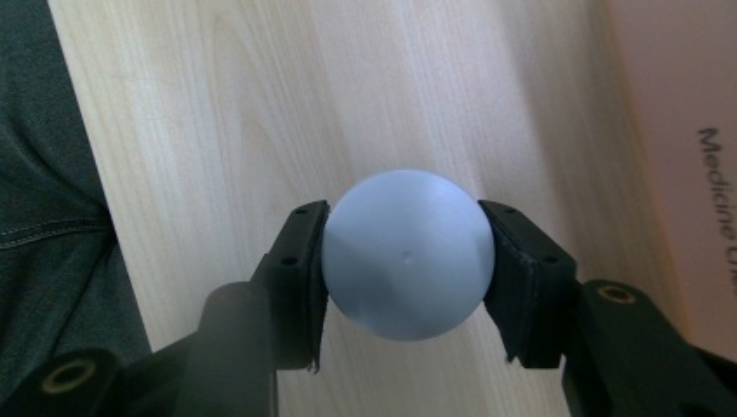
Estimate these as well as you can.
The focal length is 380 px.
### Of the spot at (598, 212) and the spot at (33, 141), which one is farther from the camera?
spot at (33, 141)

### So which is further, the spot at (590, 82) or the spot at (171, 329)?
spot at (171, 329)

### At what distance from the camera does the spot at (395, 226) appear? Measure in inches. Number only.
3.3

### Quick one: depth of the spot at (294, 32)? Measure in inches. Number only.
6.0

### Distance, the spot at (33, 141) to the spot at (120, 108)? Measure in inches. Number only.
5.6

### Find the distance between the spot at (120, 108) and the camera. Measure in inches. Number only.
6.3

